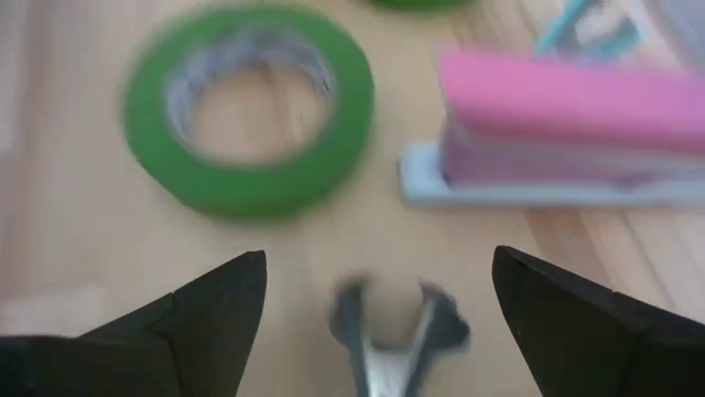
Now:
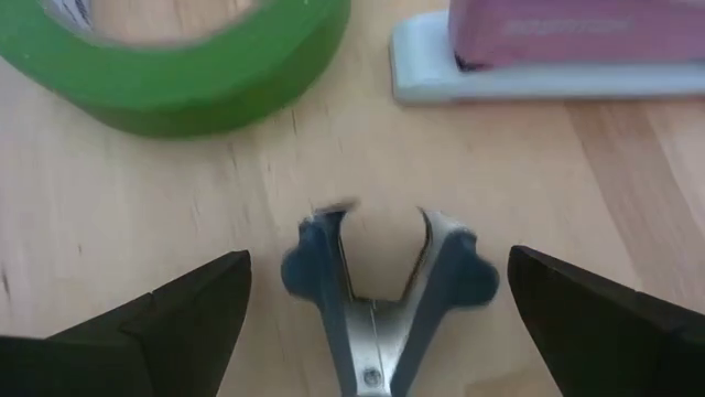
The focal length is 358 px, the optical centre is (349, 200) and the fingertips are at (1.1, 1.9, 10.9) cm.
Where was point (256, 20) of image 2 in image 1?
[309, 153]
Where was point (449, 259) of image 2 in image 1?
[439, 316]
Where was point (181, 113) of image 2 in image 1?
[253, 208]
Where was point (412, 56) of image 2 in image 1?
[414, 174]
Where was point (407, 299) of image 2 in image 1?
[409, 343]
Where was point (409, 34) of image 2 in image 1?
[412, 159]
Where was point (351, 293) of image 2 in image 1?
[371, 338]
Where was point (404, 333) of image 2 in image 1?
[407, 368]
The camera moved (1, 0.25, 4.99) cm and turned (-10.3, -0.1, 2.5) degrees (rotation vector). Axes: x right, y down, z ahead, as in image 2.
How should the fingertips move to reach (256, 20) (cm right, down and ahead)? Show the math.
In image 1: (309, 153)
Lens distortion: small
Without the rotation = (309, 153) rotated by (10.3, 0.1, -2.5) degrees = (304, 87)
Parallax in y = 87 - 20 = 67 px
Pixels from centre = 87 - 200 = -113 px
Depth = (focal length × move down - pixels from centre × move ahead) / parallax = (358 × 0.25 - (-113) × 4.99) / 67 = (89.5 - (-563.87)) / 67 = 653.37 / 67 = 9.8 cm
Right of the camera = (x - centre x) × depth / focal length = (256 - 349) × 9.8 / 358 = -2.5 cm
Down from the camera = (y - centre y) × depth / focal length = (20 - 200) × 9.8 / 358 = -4.9 cm
From the fingertips = (right, down, depth) - fingertips = (-2.5, -4.9, 9.8) - (1.1, 1.9, 10.9) = (-3.6, -6.8, -1.1) cm
Between the fingers? no
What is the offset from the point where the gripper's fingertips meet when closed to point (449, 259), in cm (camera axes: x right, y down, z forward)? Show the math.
In image 1: (439, 316)
Lens distortion: small
Without the rotation = (439, 316) rotated by (10.3, 0.1, -2.5) degrees = (440, 244)
Parallax in y = 244 - 259 = -15 px
Pixels from centre = 244 - 200 = 44 px
Depth = (focal length × move down - pixels from centre × move ahead) / parallax = (358 × 0.25 - 44 × 4.99) / (-15) = (89.5 - 219.56) / (-15) = -130.06 / (-15) = 8.7 cm
Right of the camera = (x - centre x) × depth / focal length = (449 - 349) × 8.7 / 358 = 2.4 cm
Down from the camera = (y - centre y) × depth / focal length = (259 - 200) × 8.7 / 358 = 1.4 cm
From the fingertips = (right, down, depth) - fingertips = (2.4, 1.4, 8.7) - (1.1, 1.9, 10.9) = (1.3, -0.5, -2.2) cm
Between the fingers? maybe
